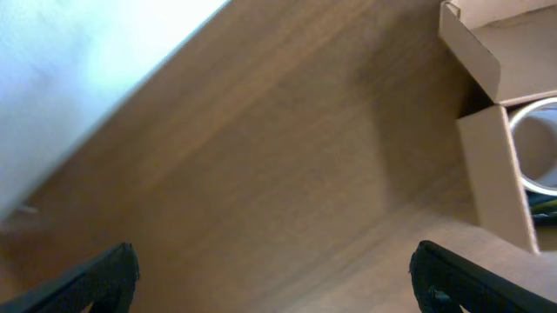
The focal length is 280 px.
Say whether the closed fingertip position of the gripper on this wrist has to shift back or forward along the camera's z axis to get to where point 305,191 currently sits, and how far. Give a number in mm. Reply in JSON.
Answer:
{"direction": "forward", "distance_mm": 300}

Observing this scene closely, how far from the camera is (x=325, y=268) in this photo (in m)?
0.39

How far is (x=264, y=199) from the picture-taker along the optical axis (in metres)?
0.41

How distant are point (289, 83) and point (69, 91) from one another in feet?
1.01

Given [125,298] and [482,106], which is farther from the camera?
[482,106]

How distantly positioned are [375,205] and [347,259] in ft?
0.27

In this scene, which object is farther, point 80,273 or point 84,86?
point 84,86

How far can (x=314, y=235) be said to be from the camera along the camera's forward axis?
0.39 meters

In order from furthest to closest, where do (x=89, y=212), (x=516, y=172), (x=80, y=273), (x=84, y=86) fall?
1. (x=89, y=212)
2. (x=84, y=86)
3. (x=516, y=172)
4. (x=80, y=273)

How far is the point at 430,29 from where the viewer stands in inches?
13.94

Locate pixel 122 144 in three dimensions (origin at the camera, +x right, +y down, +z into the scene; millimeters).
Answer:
(-270, -21, 482)

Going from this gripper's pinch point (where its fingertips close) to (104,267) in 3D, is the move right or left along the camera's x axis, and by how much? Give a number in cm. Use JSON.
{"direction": "left", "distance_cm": 4.7}

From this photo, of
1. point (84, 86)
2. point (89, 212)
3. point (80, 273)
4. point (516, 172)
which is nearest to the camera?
point (80, 273)

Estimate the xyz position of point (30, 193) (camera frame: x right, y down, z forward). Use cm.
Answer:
(-47.6, 6.9, 53.2)

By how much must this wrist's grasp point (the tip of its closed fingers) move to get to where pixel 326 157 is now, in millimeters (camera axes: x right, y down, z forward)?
(65, -33, 292)

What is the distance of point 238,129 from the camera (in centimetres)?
42.4

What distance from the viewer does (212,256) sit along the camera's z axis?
43.2cm

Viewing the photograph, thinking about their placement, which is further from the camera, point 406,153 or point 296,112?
point 296,112

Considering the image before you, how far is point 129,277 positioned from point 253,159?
32.8 centimetres

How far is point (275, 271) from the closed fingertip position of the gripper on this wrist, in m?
0.34

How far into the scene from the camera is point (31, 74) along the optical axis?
33.6cm

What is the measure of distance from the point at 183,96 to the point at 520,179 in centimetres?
43.4

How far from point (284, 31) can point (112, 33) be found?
0.23 meters

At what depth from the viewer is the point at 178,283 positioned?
0.45 metres

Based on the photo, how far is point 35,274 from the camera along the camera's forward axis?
0.53 m

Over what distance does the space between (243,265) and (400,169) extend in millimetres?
261

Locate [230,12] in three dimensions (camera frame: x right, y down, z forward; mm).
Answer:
(-76, -221, 430)
